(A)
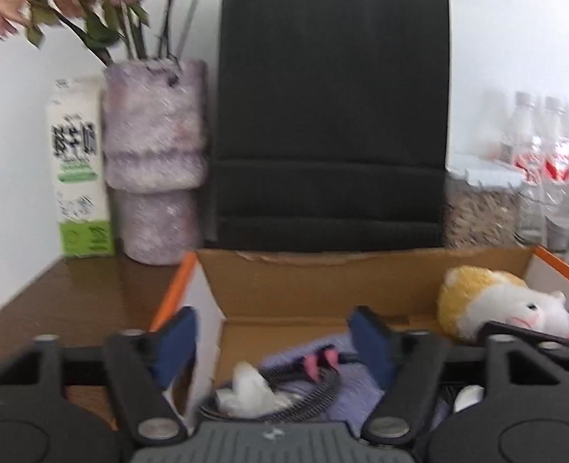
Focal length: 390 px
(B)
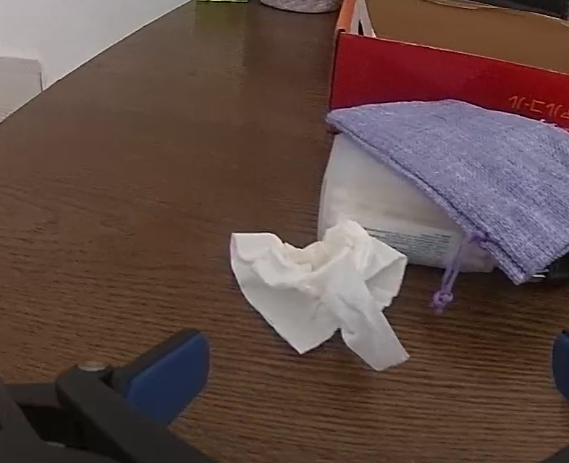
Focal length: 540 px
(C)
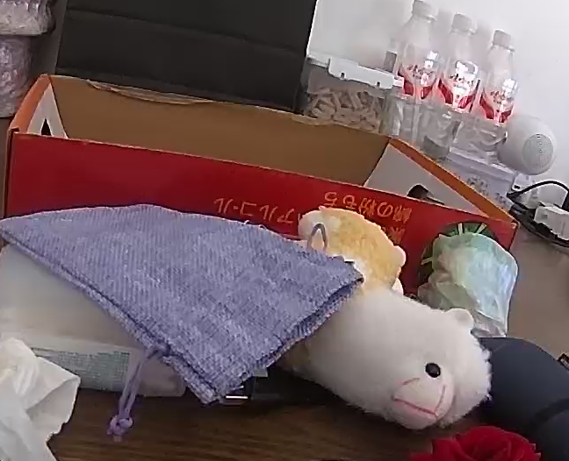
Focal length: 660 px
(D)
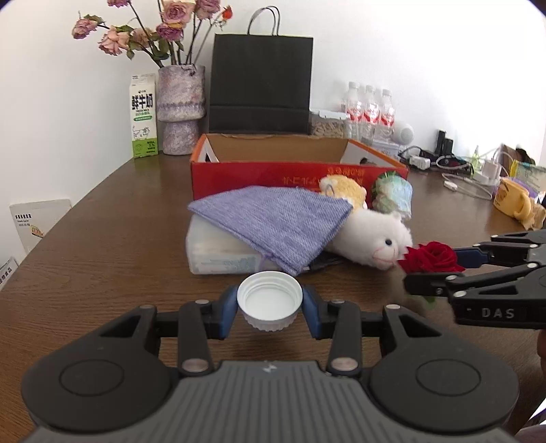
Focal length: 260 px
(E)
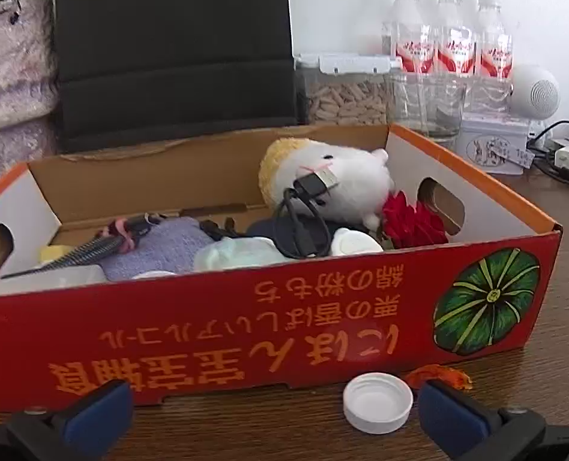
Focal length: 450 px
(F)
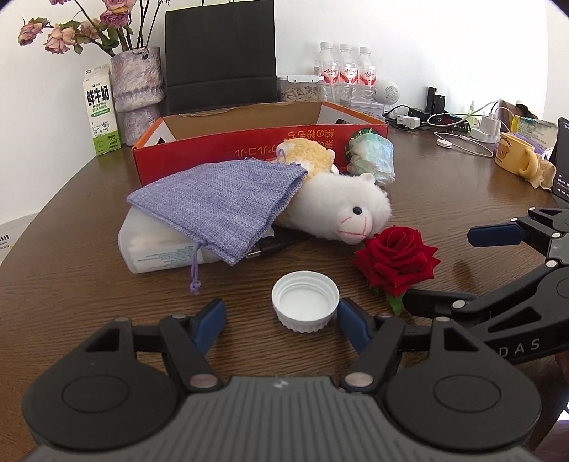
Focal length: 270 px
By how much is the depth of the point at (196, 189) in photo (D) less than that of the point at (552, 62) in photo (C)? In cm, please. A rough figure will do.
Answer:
56 centimetres
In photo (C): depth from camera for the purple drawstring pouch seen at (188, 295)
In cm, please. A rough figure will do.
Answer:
25 centimetres
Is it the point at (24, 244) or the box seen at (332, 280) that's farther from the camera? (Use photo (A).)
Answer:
The point at (24, 244)
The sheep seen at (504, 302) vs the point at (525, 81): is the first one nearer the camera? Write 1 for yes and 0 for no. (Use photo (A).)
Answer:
1
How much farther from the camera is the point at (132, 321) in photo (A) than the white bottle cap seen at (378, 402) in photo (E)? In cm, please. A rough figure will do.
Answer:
17 centimetres
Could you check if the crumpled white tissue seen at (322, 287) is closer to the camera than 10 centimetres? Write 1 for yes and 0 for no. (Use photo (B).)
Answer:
0
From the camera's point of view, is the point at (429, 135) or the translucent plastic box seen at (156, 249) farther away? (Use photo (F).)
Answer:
The point at (429, 135)
